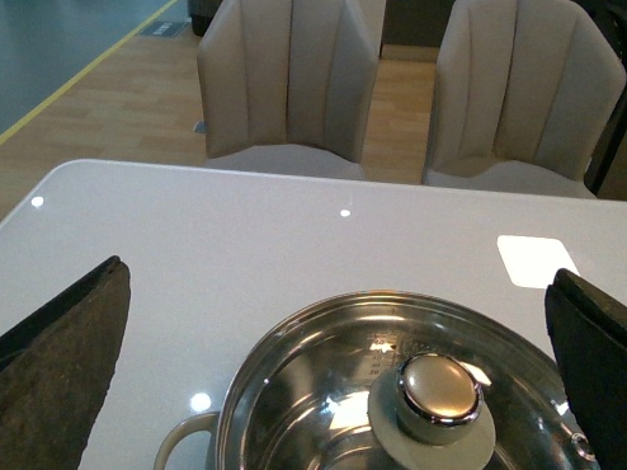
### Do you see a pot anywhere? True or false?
true

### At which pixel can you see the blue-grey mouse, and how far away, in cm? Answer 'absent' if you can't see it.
absent

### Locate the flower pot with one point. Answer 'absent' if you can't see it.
absent

